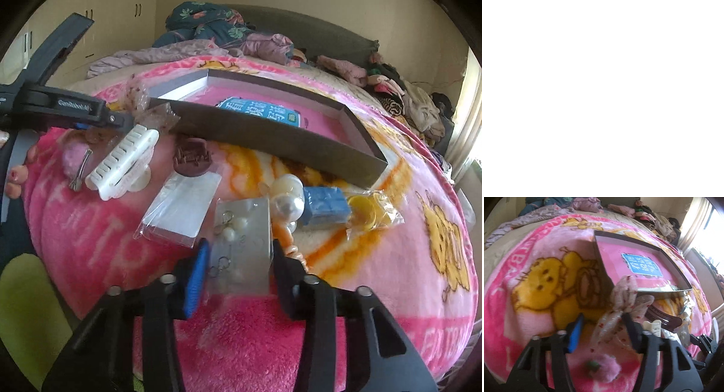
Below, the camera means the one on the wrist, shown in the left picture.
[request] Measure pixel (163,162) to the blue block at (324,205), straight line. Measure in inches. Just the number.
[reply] 6.0
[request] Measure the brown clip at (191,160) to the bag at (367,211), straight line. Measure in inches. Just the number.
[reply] 6.5
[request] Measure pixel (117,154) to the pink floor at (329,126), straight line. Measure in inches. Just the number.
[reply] 12.3
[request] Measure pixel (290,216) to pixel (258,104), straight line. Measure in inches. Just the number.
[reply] 8.8
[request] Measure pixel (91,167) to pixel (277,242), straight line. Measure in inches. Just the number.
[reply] 7.9
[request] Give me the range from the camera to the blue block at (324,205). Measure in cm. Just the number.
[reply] 13.5
